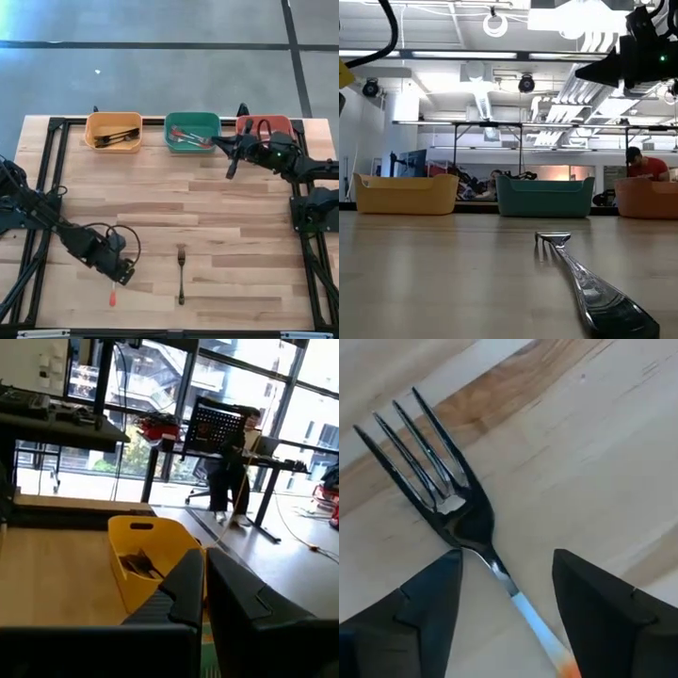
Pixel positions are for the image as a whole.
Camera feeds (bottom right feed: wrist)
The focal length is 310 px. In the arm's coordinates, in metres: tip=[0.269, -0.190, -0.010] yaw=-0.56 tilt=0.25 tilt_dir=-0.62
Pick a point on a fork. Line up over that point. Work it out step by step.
Fork: at (452, 500)
Going straight down, the gripper lands at: (510, 564)
Gap right in the image ≈ -0.021 m
Gap up in the image ≈ 0.027 m
Image right, in the arm's axes = (cos(yaw), sin(yaw)) = (cos(-0.56), sin(-0.56)) = (0.847, -0.531)
Image up, in the arm's axes = (-sin(yaw), cos(yaw)) = (0.531, 0.847)
Move = gap right · image right + gap up · image up = -0.021 · (0.847, -0.531) + 0.027 · (0.531, 0.847) = (-0.003, 0.034) m
Target = tip + move = (0.269, -0.190) + (-0.003, 0.034) = (0.266, -0.156) m
Length of the move = √((-0.003)² + 0.034²) = 0.034 m
Already lined up (within 0.02 m)? 0.034 ≥ 0.02, so no
